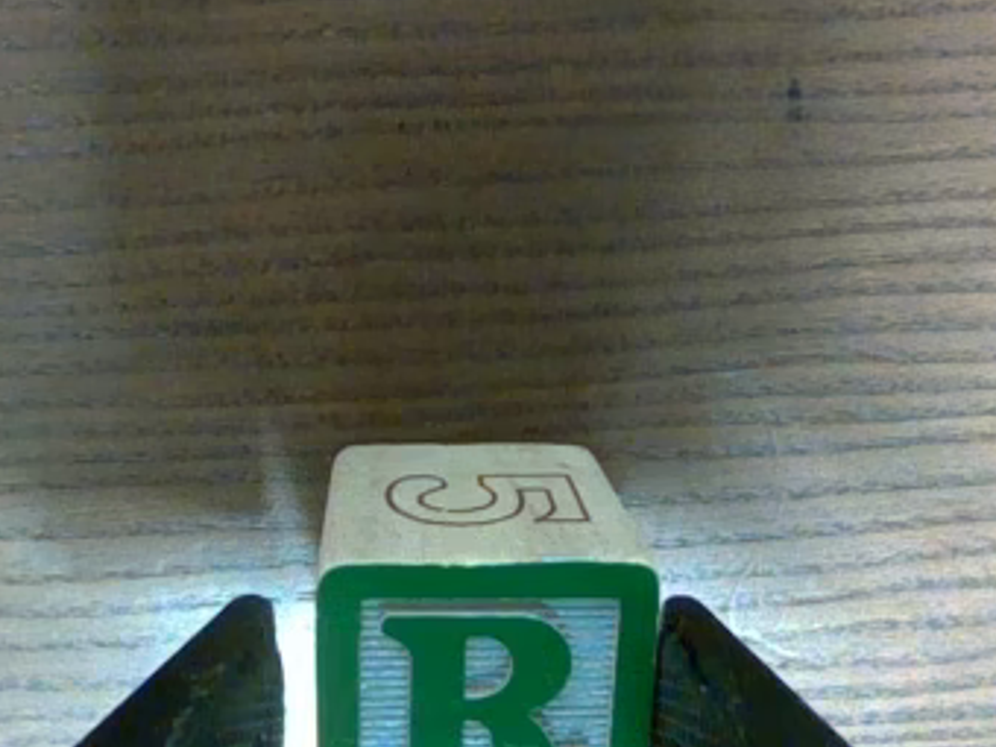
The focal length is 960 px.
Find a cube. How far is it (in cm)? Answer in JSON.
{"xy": [484, 555], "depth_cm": 8.2}
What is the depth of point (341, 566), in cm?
8.0
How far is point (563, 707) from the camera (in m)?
0.083
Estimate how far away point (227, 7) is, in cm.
9.9
